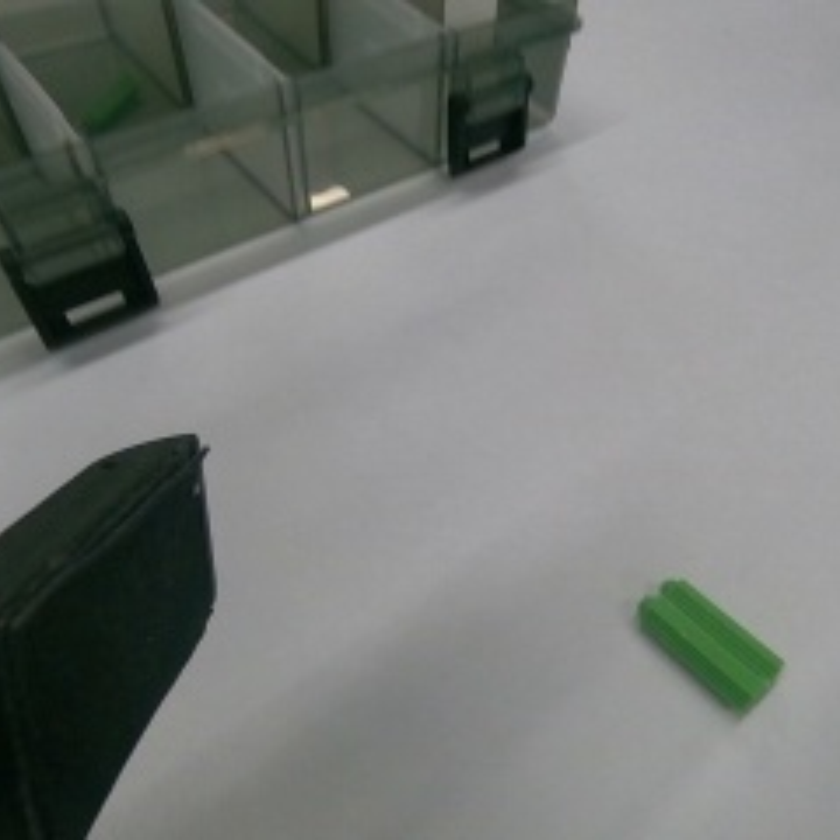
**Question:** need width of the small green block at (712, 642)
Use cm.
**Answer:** I'd say 1.2 cm.

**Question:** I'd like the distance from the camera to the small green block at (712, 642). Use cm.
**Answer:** Somewhere near 14.2 cm.

